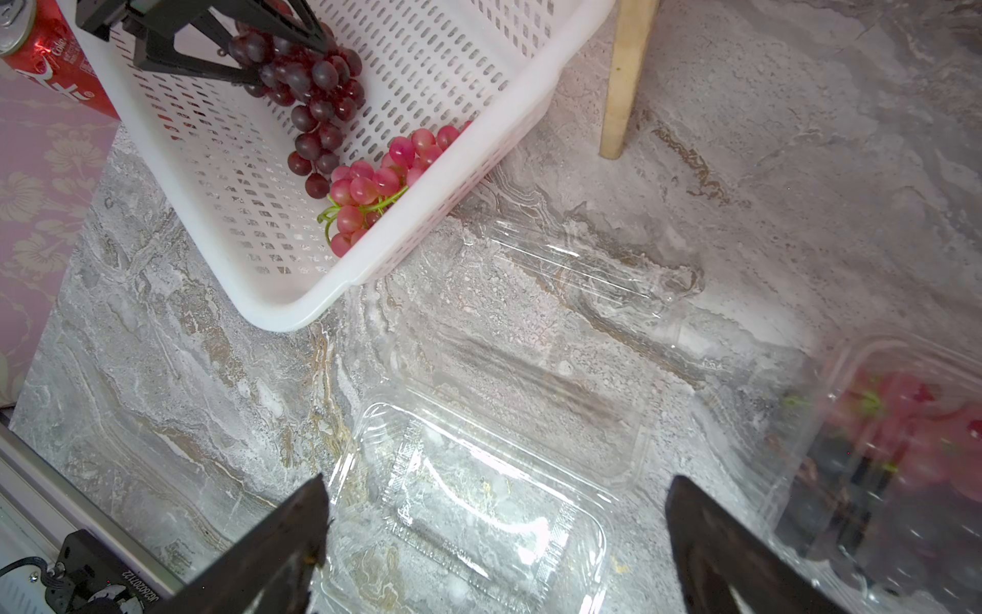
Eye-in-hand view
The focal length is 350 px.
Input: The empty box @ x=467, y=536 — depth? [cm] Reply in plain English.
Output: Around 26.0 cm.
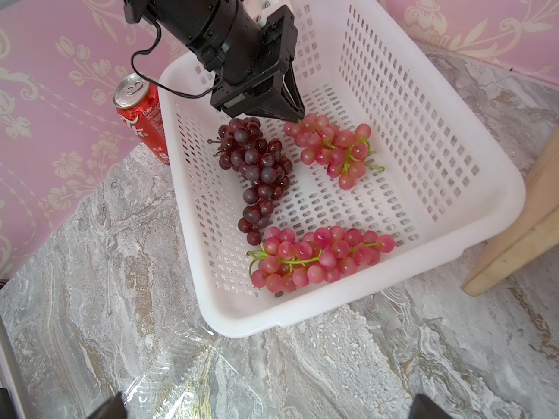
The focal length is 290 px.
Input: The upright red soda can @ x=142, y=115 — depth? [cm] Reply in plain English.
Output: Around 37.0 cm.
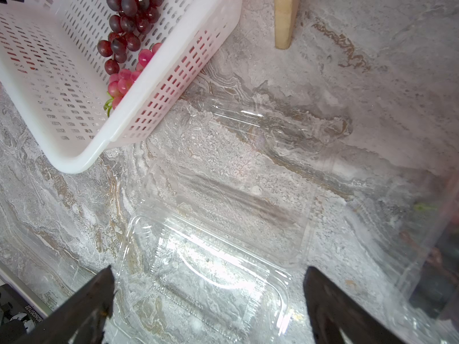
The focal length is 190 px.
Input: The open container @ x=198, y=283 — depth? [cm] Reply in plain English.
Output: Around 24.2 cm.
